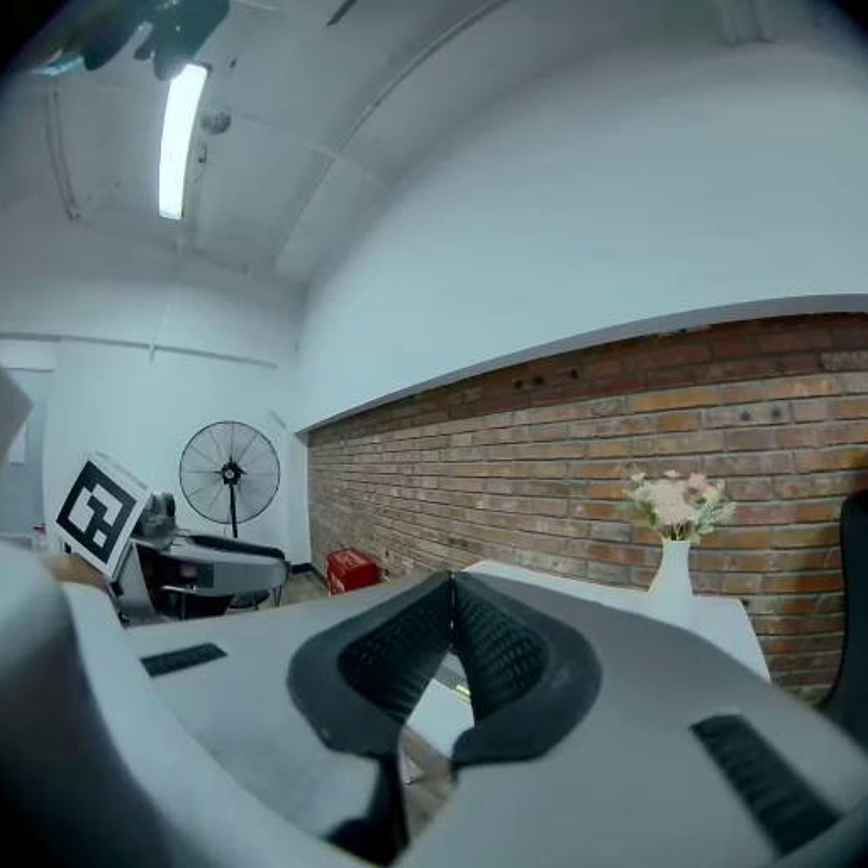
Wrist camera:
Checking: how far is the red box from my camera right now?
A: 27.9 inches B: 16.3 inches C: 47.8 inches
C: 47.8 inches
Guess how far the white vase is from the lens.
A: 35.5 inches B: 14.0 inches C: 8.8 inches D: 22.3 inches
B: 14.0 inches
